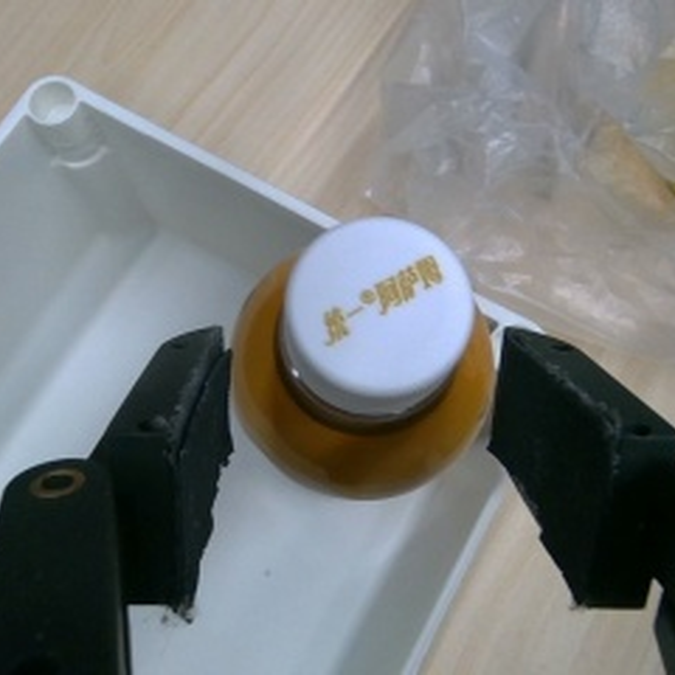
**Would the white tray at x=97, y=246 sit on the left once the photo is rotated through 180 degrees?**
no

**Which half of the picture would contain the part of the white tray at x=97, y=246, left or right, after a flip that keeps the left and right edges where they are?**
left

